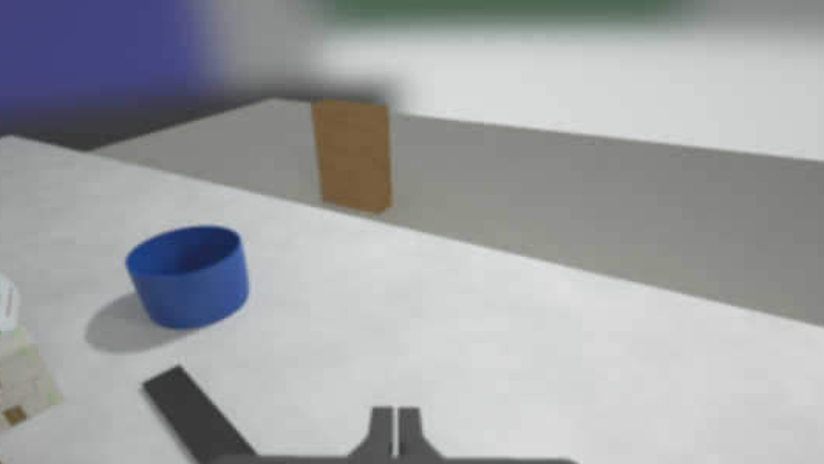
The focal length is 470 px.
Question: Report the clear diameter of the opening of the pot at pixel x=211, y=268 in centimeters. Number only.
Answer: 10.7

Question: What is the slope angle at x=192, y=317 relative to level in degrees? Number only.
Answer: 83

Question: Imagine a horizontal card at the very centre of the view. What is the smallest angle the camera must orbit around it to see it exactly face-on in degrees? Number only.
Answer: 63

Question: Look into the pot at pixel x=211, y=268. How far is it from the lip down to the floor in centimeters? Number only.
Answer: 6.0

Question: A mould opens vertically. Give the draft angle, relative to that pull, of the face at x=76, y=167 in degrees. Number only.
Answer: 90

